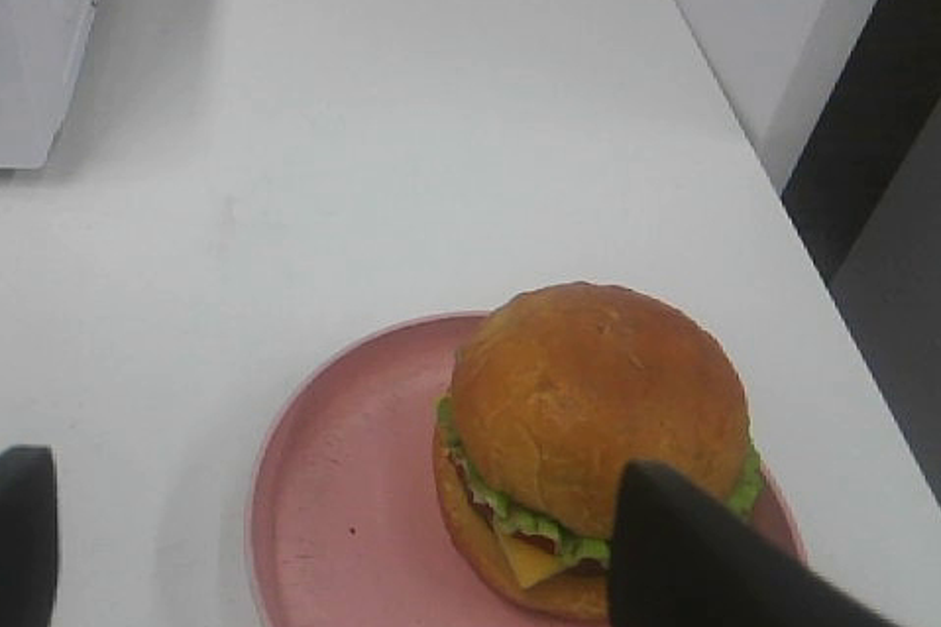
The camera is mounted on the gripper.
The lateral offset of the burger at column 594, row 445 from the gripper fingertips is 8.2 cm right.
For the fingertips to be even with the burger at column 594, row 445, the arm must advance 16.9 cm.
